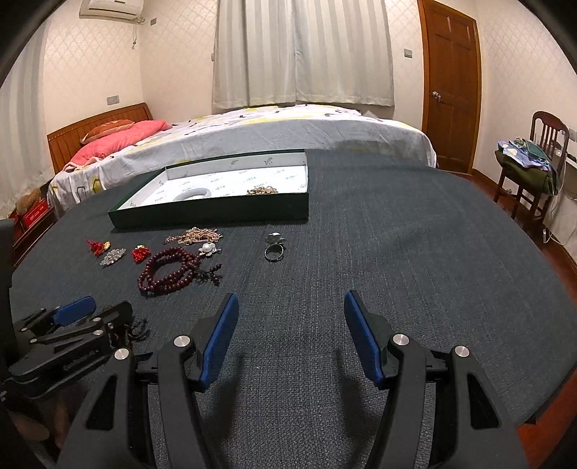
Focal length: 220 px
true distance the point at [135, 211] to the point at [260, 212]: 19.5 centimetres.
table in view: Yes.
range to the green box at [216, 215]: 26.9 centimetres.
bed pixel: [252, 126]
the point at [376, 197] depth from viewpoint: 30.9 centimetres.
